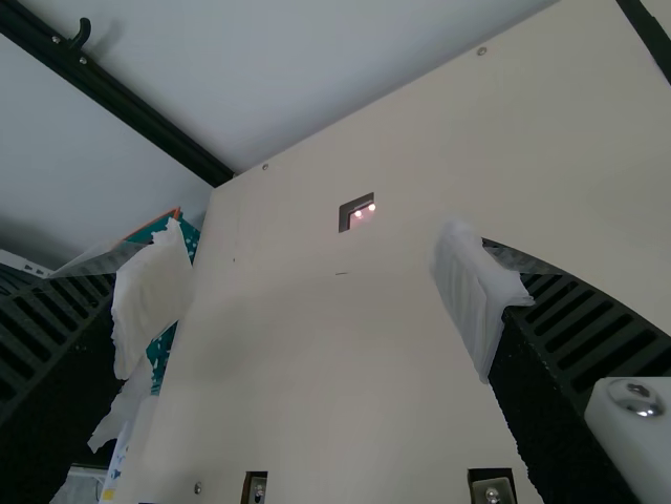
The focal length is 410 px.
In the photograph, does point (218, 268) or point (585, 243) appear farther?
point (218, 268)

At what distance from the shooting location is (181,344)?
72.3cm

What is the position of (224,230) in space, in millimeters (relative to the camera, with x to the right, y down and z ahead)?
(-219, -41, 809)

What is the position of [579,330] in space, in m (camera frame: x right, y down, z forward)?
(0.046, 0.015, 0.078)

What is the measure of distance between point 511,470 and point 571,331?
0.34m

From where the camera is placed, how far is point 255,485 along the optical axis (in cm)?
49.9

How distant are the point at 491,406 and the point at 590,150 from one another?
0.952 ft

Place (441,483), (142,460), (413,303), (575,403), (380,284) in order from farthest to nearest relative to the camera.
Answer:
(142,460), (380,284), (413,303), (441,483), (575,403)

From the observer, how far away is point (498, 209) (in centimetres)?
47.4

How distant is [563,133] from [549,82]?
8.7 cm

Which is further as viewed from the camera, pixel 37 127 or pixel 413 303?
pixel 37 127

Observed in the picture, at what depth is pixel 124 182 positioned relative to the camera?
3.182 ft

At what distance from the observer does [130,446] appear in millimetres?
682

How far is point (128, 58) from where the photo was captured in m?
0.72

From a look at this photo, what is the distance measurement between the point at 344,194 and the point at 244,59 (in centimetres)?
30.1

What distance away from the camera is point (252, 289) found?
0.68 metres

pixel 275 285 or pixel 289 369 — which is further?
pixel 275 285

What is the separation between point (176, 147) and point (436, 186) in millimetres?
563

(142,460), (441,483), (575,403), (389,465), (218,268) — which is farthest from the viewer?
(218,268)

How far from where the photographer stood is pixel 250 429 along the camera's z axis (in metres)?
0.55

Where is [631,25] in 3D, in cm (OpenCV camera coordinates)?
(34.5, -26.3, 47.7)

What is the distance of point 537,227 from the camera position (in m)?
0.44

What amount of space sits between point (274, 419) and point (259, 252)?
286 millimetres
